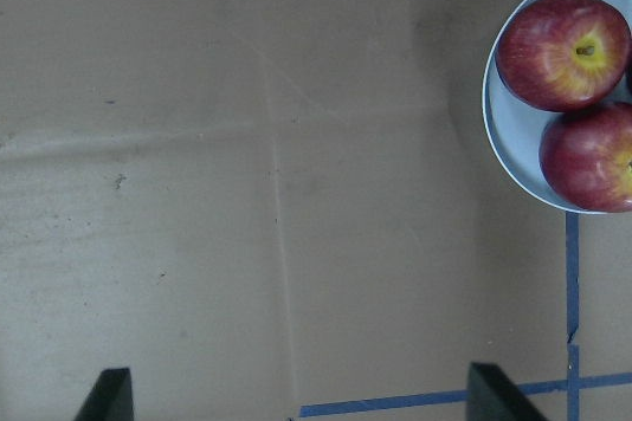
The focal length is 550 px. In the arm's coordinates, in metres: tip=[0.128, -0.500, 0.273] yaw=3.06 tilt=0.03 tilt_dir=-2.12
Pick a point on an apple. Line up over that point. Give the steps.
Apple: pixel (562, 51)
Where the gripper would land: (269, 228)
Gap right in the image ≈ 0.187 m
Gap up in the image ≈ 0.124 m
Image right, in the arm's axes = (cos(yaw), sin(yaw)) = (cos(3.06), sin(3.06)) = (-0.997, 0.082)
Image up, in the arm's axes = (-sin(yaw), cos(yaw)) = (-0.082, -0.997)
Move = gap right · image right + gap up · image up = 0.187 · (-0.997, 0.082) + 0.124 · (-0.082, -0.997) = (-0.197, -0.108) m
Target = tip + move = (0.128, -0.500) + (-0.197, -0.108) = (-0.069, -0.608) m
Distance to move = √((-0.197)² + (-0.108)²) = 0.225 m
Lined up already (within 0.02 m)? 0.225 ≥ 0.02, so no
